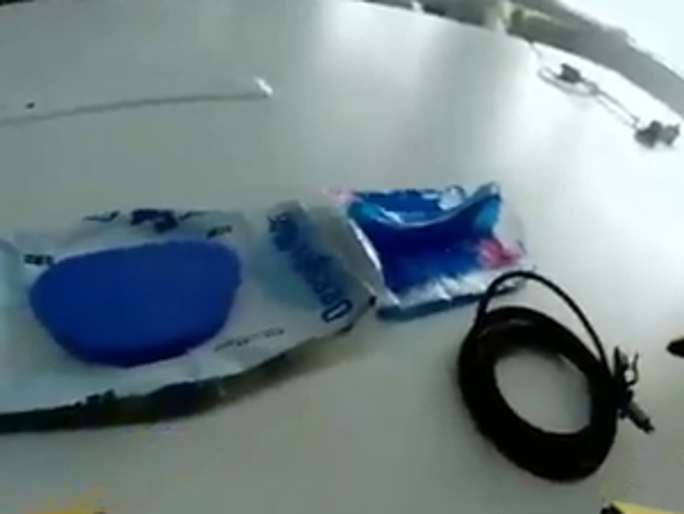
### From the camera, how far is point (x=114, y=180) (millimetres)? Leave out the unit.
304

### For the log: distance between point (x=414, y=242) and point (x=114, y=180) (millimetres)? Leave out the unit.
205

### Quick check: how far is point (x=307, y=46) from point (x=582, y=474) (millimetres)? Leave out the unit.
609

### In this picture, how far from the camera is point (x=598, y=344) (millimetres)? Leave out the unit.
266

